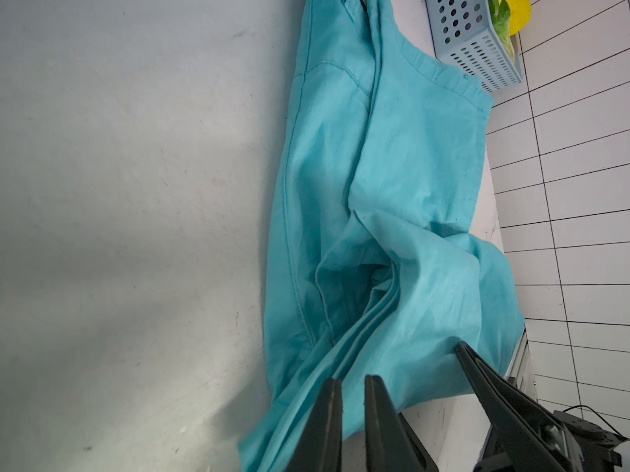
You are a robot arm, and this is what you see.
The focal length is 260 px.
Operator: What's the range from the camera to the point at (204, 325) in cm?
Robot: 13.8
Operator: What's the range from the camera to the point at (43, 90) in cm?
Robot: 11.1
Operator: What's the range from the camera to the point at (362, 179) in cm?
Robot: 18.5
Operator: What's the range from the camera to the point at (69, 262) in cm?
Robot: 11.0
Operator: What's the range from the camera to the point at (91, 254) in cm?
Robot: 11.4
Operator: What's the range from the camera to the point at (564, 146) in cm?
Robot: 50.6
